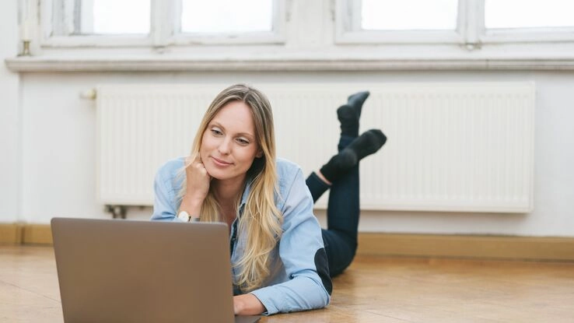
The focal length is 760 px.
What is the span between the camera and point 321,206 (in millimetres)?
3186

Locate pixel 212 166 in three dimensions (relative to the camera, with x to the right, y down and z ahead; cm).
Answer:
(-17, 1, 174)

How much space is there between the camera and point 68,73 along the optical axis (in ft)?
11.4

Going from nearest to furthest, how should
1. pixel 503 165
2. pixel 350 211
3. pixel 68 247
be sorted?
pixel 68 247 < pixel 350 211 < pixel 503 165

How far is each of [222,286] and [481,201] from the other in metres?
1.94

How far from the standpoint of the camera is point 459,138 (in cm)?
314

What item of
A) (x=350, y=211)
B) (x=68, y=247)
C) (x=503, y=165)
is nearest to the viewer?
(x=68, y=247)

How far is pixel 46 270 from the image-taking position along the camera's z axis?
2680mm

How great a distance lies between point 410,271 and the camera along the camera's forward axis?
9.29ft

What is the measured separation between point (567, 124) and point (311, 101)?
106 centimetres

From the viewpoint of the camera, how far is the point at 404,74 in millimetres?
3236

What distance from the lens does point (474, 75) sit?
10.5 ft

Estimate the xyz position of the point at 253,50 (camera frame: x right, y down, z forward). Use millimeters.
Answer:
(-151, -492, 3369)

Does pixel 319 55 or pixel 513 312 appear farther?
pixel 319 55

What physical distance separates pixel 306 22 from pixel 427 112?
656 mm

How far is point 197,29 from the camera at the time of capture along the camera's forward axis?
3.47m

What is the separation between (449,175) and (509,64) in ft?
1.69

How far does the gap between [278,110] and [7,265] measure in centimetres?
124

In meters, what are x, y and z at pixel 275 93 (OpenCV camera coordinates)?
(-0.05, -0.29, 3.23)

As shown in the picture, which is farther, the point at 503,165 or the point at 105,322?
the point at 503,165

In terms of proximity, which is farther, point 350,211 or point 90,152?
point 90,152

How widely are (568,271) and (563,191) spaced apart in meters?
0.41

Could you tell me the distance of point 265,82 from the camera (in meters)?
3.33
